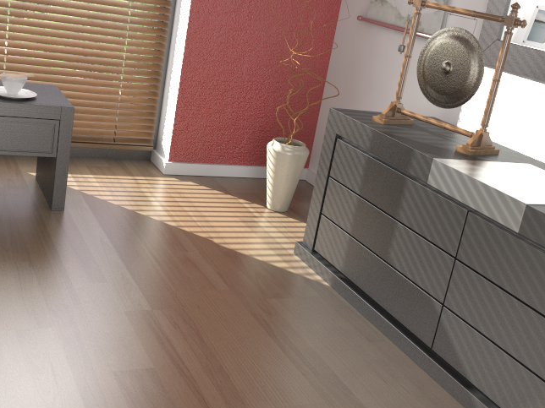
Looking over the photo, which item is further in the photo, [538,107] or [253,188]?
[253,188]

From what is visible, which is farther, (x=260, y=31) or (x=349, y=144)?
(x=260, y=31)

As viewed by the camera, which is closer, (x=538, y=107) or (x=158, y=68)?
(x=538, y=107)

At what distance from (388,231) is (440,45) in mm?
670

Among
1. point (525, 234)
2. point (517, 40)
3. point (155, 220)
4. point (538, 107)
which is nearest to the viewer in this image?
point (525, 234)

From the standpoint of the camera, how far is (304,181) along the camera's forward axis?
159 inches

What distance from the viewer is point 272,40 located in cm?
372

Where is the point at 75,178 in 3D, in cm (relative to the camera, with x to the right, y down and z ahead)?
(-89, -12, 341)

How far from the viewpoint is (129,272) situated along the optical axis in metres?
2.56

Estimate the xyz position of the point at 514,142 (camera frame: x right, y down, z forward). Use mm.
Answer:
(888, -226, 2733)

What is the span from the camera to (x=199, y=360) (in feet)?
6.90

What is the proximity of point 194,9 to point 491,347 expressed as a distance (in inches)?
85.7

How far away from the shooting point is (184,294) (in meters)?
2.48

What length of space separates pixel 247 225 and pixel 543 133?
4.15ft

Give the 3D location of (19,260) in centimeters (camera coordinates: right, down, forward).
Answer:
(-84, 19, 250)

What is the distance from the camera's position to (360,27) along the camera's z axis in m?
3.65

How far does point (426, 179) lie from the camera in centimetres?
231

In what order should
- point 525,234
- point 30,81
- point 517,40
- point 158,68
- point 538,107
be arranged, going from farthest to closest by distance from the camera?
point 158,68 → point 30,81 → point 517,40 → point 538,107 → point 525,234

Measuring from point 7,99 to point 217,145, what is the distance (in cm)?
122

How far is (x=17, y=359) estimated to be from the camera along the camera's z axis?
195 cm

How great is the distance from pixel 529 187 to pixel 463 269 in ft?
0.98

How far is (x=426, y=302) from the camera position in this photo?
229cm

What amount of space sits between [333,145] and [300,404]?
111 cm
